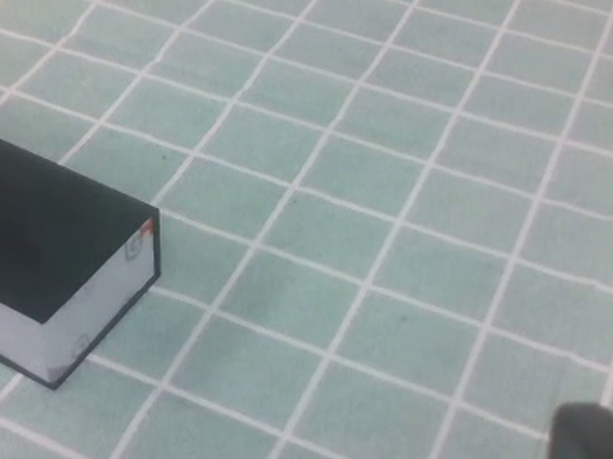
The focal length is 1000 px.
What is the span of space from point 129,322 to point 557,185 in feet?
0.68

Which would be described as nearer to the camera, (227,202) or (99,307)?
(99,307)

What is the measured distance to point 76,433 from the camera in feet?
1.15

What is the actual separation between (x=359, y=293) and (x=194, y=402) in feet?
0.29

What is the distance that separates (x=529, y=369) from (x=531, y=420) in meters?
0.03

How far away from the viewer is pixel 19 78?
50.8 cm

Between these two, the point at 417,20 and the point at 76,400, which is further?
the point at 417,20

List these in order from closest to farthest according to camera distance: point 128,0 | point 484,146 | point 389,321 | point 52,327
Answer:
point 52,327, point 389,321, point 484,146, point 128,0

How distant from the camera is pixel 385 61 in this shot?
53.6 centimetres

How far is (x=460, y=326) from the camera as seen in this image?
402mm

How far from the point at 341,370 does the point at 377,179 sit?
11.6 cm

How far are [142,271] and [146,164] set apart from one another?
0.08 meters

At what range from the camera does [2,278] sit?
35.2 centimetres

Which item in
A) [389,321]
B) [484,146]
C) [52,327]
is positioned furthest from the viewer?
[484,146]

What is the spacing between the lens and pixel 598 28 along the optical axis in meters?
0.57

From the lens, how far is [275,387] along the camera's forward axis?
1.222ft

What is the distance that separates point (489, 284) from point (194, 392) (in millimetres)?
134

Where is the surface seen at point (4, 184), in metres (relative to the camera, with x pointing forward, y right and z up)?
(0.388, -0.118, 0.018)

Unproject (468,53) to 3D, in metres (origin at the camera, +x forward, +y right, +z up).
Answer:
(0.547, 0.085, 0.093)

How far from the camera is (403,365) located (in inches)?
15.16

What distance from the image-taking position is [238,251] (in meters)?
0.42

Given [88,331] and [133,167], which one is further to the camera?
[133,167]

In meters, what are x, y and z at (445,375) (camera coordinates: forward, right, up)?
(0.382, 0.053, -0.056)
